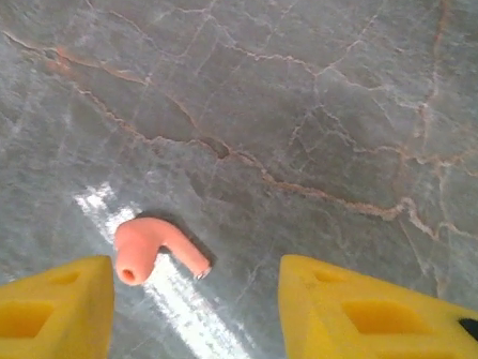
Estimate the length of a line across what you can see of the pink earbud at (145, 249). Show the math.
Actual size: about 2.5 cm
Edge pixels: (117, 253), (193, 244)
Size in the image = sqrt((193 - 117)^2 + (253 - 244)^2) = 77 px
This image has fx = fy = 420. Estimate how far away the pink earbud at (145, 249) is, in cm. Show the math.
Distance = focal length * actual size / size in the image = 420 * 2.5 / 77 = 13.6 cm
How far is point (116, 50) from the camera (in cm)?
14.7
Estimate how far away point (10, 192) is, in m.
0.158
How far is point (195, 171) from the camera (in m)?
0.139
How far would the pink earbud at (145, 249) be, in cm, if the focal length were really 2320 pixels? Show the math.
Distance = focal length * actual size / size in the image = 2320 * 2.5 / 77 = 75.3 cm
